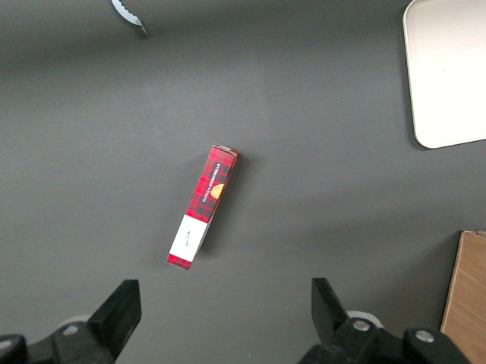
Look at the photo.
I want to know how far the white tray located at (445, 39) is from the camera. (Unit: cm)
about 52.4 centimetres
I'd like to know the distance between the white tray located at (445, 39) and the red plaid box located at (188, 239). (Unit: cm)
about 57.4 centimetres
